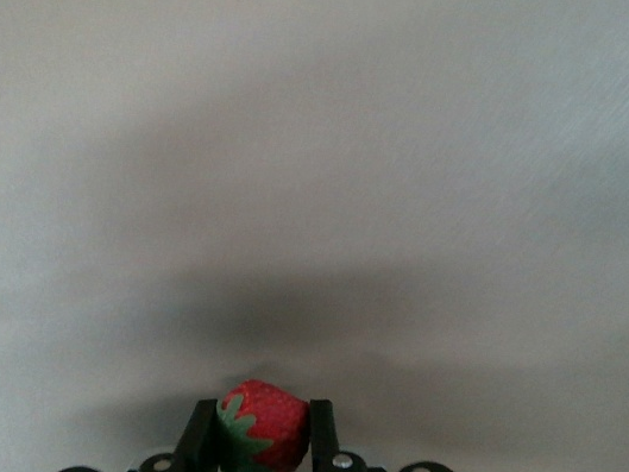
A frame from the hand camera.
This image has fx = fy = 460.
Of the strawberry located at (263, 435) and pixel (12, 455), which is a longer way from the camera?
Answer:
pixel (12, 455)
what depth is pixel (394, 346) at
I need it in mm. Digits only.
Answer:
183
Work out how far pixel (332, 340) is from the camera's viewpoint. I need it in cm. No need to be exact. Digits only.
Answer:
19
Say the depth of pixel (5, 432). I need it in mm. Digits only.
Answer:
238
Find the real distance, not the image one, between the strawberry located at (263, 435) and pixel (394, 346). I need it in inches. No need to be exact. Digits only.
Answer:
3
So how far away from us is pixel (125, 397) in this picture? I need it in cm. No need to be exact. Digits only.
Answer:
22
